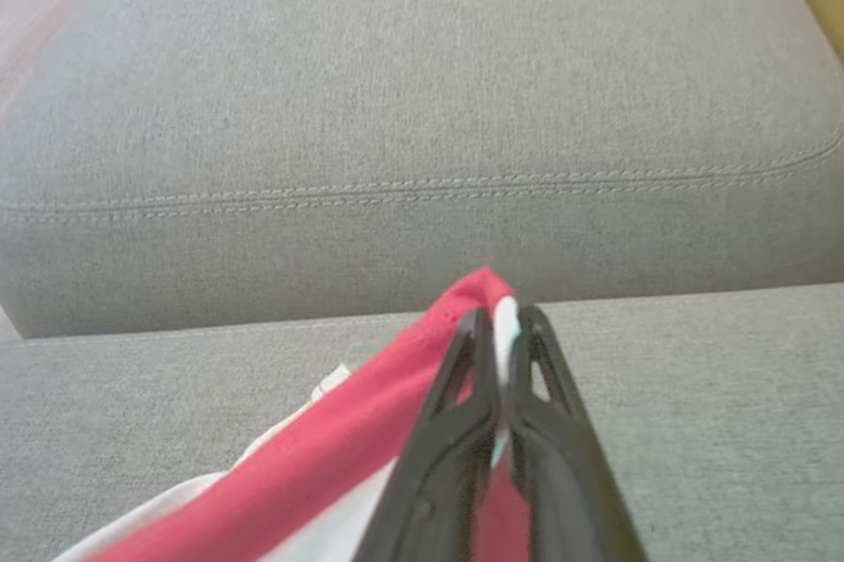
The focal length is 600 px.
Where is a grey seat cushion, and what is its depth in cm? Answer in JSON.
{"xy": [443, 56], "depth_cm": 33.8}
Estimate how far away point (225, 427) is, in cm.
19.1
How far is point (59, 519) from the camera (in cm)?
17.5
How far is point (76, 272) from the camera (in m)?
0.335
